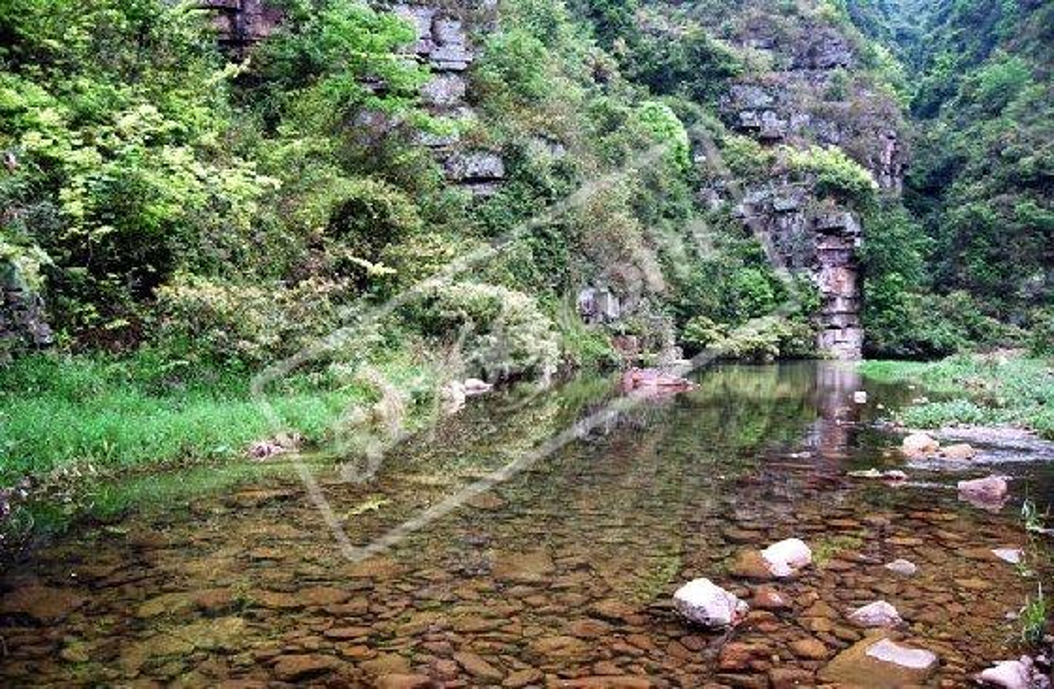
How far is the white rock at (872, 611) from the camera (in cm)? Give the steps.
Edges: (849, 616), (900, 616)
True span ≈ 32.2 cm
Span in the image = 900 - 849 = 51 px
Focal length ≈ 790 px
Depth = focal length × true span / span in the image = 790 × 32.2 / 51 = 498.8 cm
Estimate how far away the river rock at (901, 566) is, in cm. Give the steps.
Edges: (887, 562), (916, 571)
True span ≈ 22.8 cm
Span in the image = √((916 - 887)² + (571 - 562)²) = 30 px
Depth = focal length × true span / span in the image = 790 × 22.8 / 30 = 600.4 cm
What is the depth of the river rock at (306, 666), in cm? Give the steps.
Edges: (273, 668), (339, 666)
True span ≈ 35.6 cm
Span in the image = √((339 - 273)² + (668 - 666)²) = 66 px
Depth = focal length × true span / span in the image = 790 × 35.6 / 66 = 426.1 cm
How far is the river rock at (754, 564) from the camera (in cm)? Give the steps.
Edges: (728, 570), (774, 575)
True span ≈ 34.0 cm
Span in the image = √((774 - 728)² + (575 - 570)²) = 46 px
Depth = focal length × true span / span in the image = 790 × 34.0 / 46 = 583.9 cm
